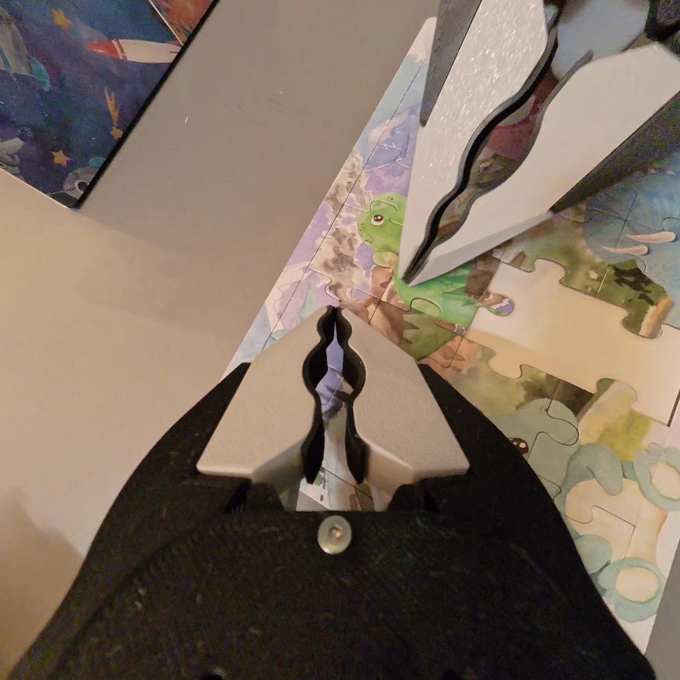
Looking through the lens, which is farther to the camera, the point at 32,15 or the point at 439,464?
the point at 32,15

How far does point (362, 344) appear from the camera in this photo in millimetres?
106

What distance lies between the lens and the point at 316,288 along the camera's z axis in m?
0.16

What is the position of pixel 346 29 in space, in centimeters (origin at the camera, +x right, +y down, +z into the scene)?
(0.5, -21.9, 20.1)

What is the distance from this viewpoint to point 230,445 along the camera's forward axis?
70 millimetres

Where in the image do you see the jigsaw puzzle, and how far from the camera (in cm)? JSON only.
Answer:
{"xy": [434, 331], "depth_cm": 14.9}

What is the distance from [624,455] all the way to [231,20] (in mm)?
374

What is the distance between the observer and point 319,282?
16.4 centimetres

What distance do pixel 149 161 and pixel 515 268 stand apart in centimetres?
24.8

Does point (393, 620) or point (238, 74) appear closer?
point (393, 620)

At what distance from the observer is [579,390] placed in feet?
0.44

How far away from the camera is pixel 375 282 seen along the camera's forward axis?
15.9cm

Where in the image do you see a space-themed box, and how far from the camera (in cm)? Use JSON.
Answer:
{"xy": [55, 92], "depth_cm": 17.4}

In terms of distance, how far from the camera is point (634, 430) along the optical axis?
0.13 metres

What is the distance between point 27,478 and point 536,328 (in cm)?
28.9

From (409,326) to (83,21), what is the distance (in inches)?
10.64

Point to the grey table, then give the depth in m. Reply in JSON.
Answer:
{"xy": [257, 110], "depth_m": 0.197}

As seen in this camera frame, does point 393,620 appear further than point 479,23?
No

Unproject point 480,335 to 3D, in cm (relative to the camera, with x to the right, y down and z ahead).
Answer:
(7.2, -0.2, 14.6)

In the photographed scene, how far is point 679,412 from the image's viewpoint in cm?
12.7
